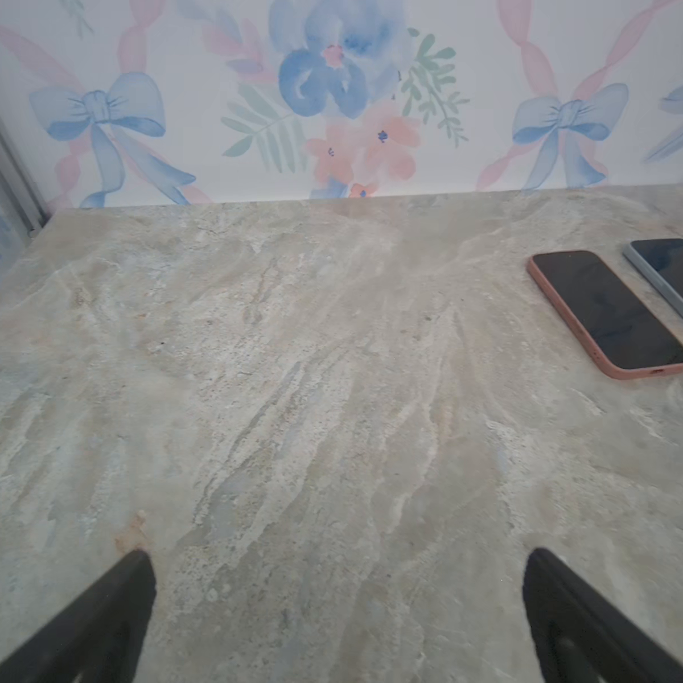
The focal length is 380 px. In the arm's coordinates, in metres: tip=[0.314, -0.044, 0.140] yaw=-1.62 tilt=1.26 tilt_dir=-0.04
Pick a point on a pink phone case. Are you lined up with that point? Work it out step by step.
Pink phone case: at (618, 373)
Going straight down, the gripper lands at: (340, 668)
Offset right in the picture: about 0.220 m
Offset up in the picture: about 0.167 m
Picture right, in the arm's axes = (cos(yaw), sin(yaw)) = (cos(-1.62), sin(-1.62)) = (-0.049, -0.999)
Picture up, in the arm's axes = (-sin(yaw), cos(yaw)) = (0.999, -0.049)
Move = offset right * picture right + offset up * picture up = 0.220 * (-0.049, -0.999) + 0.167 * (0.999, -0.049) = (0.156, -0.228) m
Target = tip + move = (0.314, -0.044) + (0.156, -0.228) = (0.470, -0.272) m
Distance to move = sqrt(0.156^2 + (-0.228)^2) = 0.276 m
Lined up (within 0.02 m)? 0.276 >= 0.02, so no
